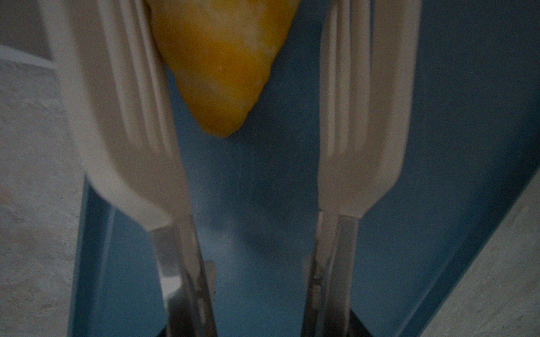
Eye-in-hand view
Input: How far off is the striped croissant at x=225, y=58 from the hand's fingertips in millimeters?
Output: 95
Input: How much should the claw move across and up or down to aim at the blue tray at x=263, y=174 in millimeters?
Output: 3 right, then 39 up
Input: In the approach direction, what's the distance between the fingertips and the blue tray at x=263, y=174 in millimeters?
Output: 43
